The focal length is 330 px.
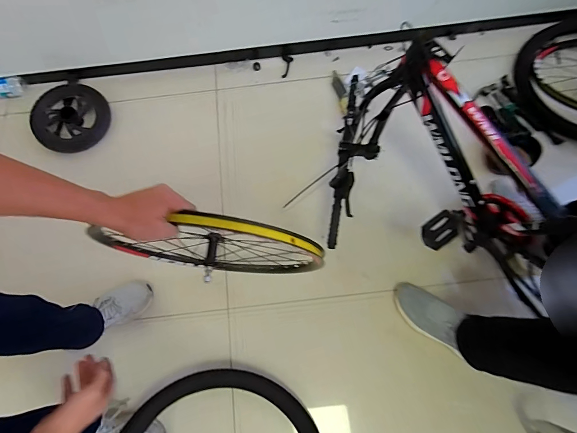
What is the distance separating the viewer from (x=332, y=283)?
3.216 ft

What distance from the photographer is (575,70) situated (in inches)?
44.83

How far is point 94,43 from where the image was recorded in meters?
1.132

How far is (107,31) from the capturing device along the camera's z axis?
109.6 cm

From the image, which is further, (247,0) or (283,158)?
(283,158)

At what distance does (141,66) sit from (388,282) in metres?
1.159

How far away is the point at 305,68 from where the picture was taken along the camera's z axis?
1.250 metres

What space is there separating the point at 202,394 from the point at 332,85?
3.570 ft

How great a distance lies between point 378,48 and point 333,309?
958 millimetres

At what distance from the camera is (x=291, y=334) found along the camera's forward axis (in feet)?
3.137

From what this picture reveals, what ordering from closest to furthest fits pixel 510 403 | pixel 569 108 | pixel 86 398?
pixel 86 398, pixel 510 403, pixel 569 108

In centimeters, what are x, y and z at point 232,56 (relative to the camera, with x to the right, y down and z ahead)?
(-21.2, -60.0, 123.4)

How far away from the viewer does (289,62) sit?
1.250 m

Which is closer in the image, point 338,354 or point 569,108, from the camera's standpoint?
point 338,354

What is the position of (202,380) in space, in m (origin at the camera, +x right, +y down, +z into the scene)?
(-0.223, 0.419, 0.840)

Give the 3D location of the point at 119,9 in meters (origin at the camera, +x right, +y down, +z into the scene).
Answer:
(-0.540, -0.657, 1.030)

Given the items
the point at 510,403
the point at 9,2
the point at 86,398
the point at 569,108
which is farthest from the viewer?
the point at 569,108

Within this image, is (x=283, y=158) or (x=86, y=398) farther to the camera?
(x=283, y=158)

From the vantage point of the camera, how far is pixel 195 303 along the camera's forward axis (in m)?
0.969

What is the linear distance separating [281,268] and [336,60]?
853 mm

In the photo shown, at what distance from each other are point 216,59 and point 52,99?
2.003 feet

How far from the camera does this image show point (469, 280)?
3.283 feet

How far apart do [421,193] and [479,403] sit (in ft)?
1.930
